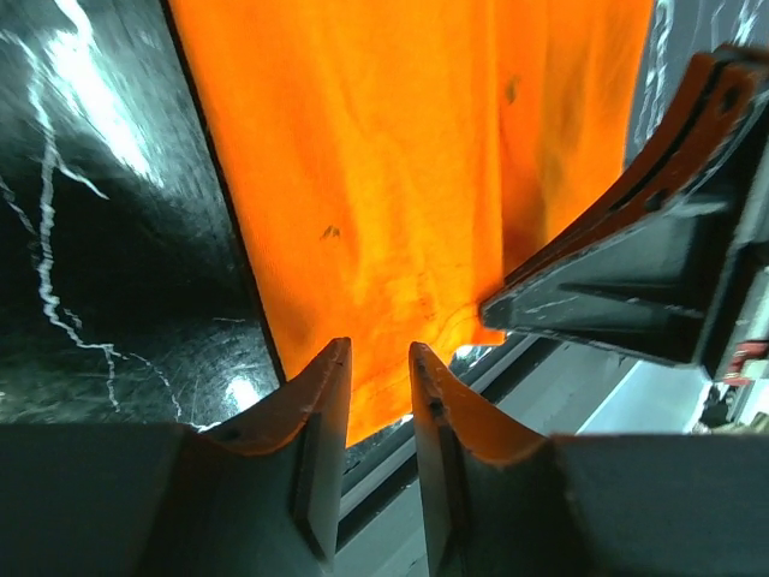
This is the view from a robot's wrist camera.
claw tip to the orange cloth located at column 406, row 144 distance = 6.9 centimetres
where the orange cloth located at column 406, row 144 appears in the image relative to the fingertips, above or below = above
